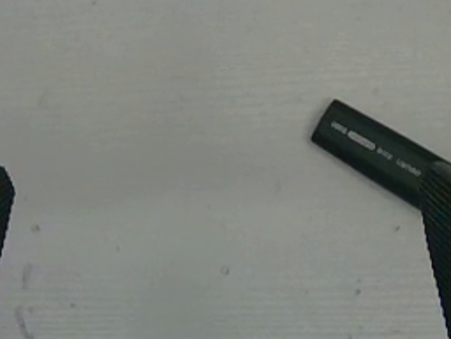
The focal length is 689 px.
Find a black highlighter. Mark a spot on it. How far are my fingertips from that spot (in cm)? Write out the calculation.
Where the fingertips would meet: at (207, 213), depth ≈ 14.8 cm
Black highlighter: at (383, 156), depth ≈ 32.6 cm
Ahead = object depth - fingertip depth = 32.6 - 14.8 = 17.8 cm
Right of the fingertips ≈ 7.3 cm
Down from the fingertips ≈ 0.3 cm
Distance = √(ahead² + right² + down²) = √(17.8² + 7.3² + 0.3²) = 19.2 cm
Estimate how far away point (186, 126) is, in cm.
33.6
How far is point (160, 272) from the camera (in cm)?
32.8
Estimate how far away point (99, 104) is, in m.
0.335
